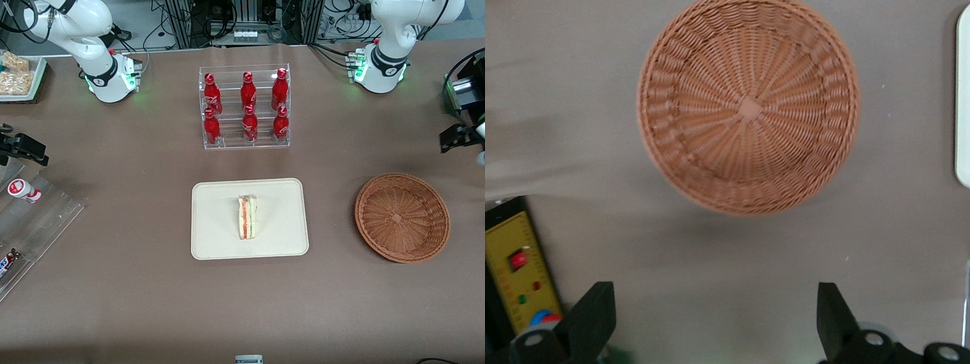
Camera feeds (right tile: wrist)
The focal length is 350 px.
Estimate how far from the lens point [581, 290] is.
23.9 in

Is the basket at [749, 101] in excess of 10 in from the lens?
yes

Does point [807, 287] or point [531, 339] sit farther from the camera?
point [807, 287]

